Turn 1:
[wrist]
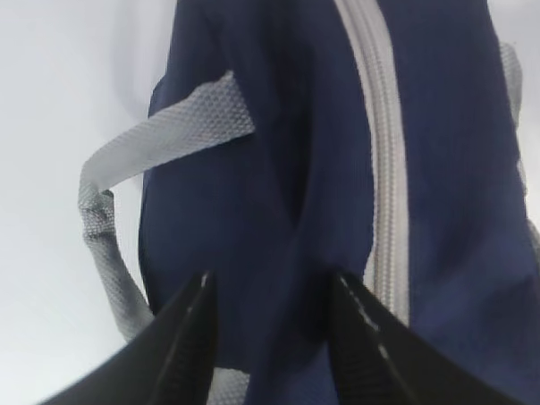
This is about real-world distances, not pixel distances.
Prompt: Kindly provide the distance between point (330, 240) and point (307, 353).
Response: Roughly 3 centimeters.

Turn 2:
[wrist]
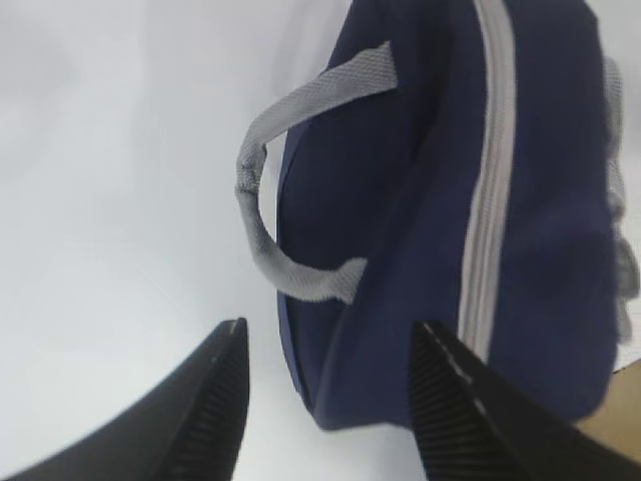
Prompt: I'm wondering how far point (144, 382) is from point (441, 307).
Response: Roughly 28 centimeters.

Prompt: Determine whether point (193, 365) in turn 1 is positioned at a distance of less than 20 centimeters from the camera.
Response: Yes.

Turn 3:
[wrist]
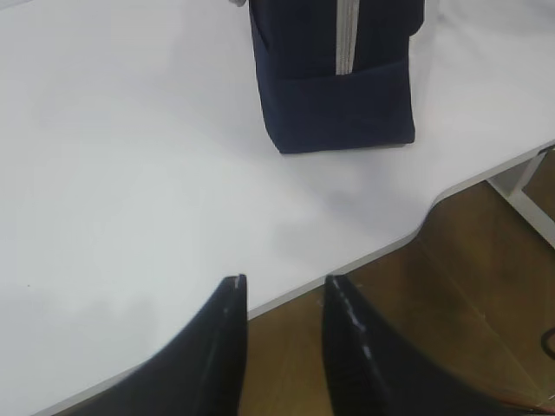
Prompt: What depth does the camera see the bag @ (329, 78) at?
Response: Roughly 35 centimeters.

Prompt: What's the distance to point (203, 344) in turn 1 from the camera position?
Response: Roughly 10 centimeters.

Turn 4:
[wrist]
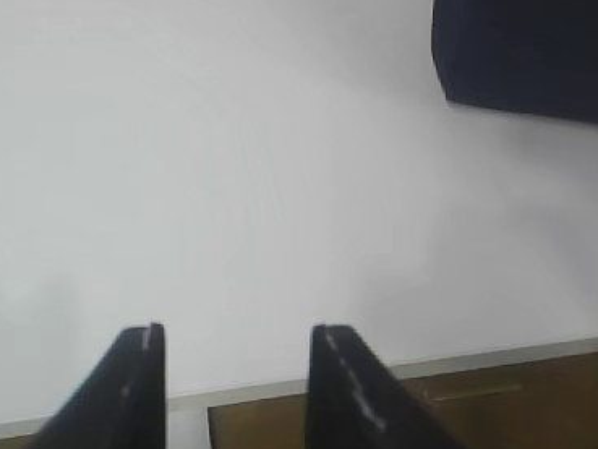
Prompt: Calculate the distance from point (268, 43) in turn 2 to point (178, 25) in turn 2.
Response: Roughly 8 centimeters.

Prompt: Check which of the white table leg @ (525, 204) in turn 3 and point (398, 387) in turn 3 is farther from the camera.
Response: The white table leg @ (525, 204) in turn 3.

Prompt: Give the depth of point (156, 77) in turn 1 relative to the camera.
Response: Roughly 33 centimeters.

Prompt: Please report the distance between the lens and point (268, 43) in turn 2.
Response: Roughly 43 centimeters.

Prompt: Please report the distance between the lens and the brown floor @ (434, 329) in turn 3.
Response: Roughly 105 centimeters.

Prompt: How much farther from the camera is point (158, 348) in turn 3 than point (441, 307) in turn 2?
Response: 13 centimeters.

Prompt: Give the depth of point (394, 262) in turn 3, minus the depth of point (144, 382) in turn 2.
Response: 76 centimeters.

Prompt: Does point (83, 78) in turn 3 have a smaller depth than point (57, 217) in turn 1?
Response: No.

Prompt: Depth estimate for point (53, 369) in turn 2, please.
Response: Roughly 38 centimeters.

